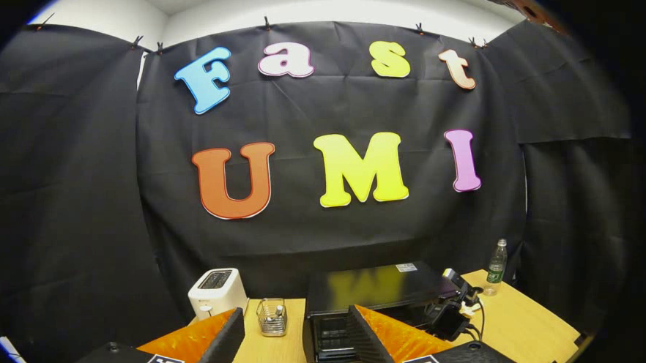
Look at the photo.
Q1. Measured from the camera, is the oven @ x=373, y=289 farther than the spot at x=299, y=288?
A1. No.

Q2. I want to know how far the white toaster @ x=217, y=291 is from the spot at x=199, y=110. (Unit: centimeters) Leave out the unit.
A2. 69.3

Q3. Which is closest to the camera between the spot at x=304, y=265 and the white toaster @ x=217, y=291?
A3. white toaster @ x=217, y=291

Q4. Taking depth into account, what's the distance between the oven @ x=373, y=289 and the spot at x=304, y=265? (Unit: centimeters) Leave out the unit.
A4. 35.8

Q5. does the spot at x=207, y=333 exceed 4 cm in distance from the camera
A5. Yes.

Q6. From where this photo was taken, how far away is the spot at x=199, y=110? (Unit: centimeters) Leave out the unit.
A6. 73.8

